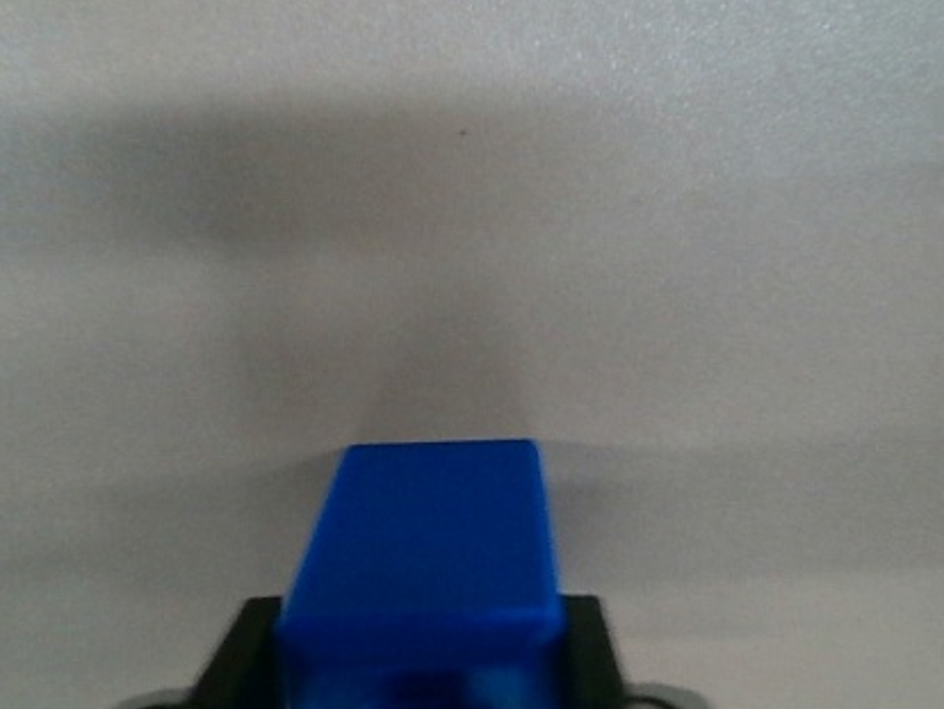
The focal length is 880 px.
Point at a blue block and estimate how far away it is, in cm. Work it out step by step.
Position in the image: (420, 628)
Endpoints: (284, 654), (555, 649)
Size in pixels = √((555 - 284)² + (654 - 649)²) = 271 px
True size ≈ 4.0 cm
Depth = focal length · true size / size in pixels = 880 · 4.0 / 271 = 13.0 cm
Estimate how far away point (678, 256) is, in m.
0.190
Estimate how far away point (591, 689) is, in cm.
11.5
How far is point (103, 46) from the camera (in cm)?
17.8
